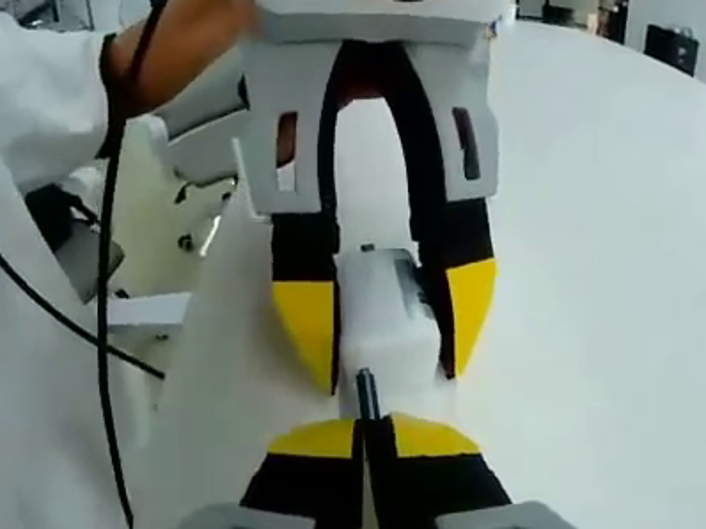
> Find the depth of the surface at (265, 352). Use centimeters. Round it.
16cm
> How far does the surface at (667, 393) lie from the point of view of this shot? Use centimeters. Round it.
12cm
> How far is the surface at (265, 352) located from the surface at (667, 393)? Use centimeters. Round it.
19cm
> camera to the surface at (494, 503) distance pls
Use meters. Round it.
0.06m
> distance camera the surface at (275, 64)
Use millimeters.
111mm
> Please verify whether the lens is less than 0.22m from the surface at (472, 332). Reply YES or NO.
YES
